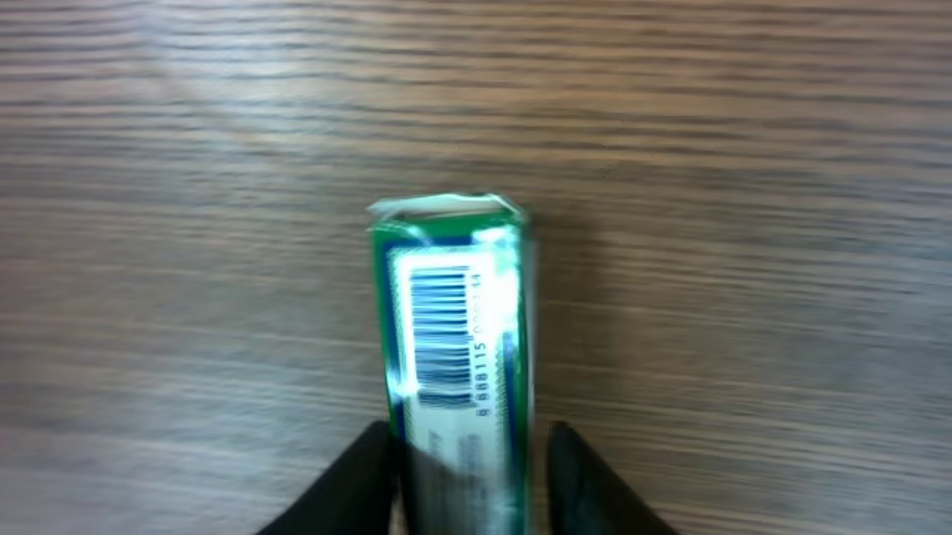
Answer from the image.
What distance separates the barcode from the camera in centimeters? 7.7
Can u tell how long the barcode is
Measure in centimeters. 2.3
